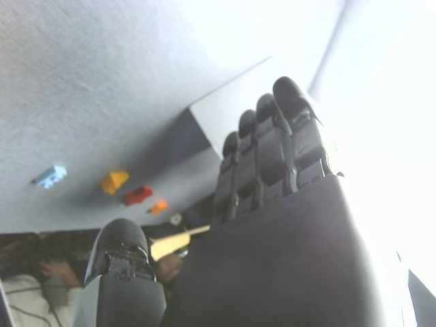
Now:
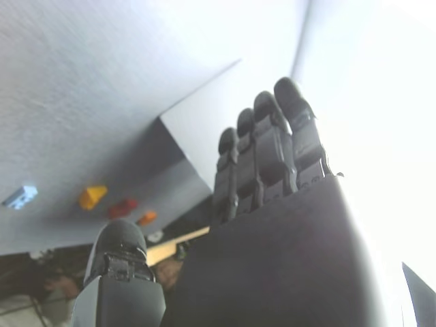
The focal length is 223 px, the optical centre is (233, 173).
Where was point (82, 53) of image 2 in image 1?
[131, 38]
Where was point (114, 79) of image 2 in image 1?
[154, 66]
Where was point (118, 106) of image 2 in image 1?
[154, 94]
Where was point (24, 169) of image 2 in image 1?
[59, 149]
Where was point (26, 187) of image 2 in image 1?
[56, 166]
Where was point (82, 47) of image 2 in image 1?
[132, 32]
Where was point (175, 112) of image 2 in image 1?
[205, 102]
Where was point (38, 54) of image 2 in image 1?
[91, 36]
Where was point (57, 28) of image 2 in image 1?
[112, 12]
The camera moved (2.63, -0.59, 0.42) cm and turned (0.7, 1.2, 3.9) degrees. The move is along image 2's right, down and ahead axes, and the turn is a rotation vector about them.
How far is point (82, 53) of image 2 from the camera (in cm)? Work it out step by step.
In image 1: (131, 38)
Lens distortion: small
With the camera's turn undone = (131, 38) rotated by (-0.7, -1.2, -3.9) degrees = (117, 48)
Parallax in x = 117 - 82 = 35 px
Pixels from centre = 117 - 233 = -116 px
Depth = (focal length · move right - pixels from centre · move ahead) / parallax = (223 · 2.63 - (-116) · 0.42) / 35 = (586.49 - (-48.72)) / 35 = 635.21 / 35 = 18.1 cm
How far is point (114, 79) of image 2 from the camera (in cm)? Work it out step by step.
In image 1: (154, 66)
Lens distortion: small
With the camera's turn undone = (154, 66) rotated by (-0.7, -1.2, -3.9) degrees = (142, 74)
Parallax in x = 142 - 114 = 28 px
Pixels from centre = 142 - 233 = -91 px
Depth = (focal length · move right - pixels from centre · move ahead) / parallax = (223 · 2.63 - (-91) · 0.42) / 28 = (586.49 - (-38.22)) / 28 = 624.71 / 28 = 22.3 cm
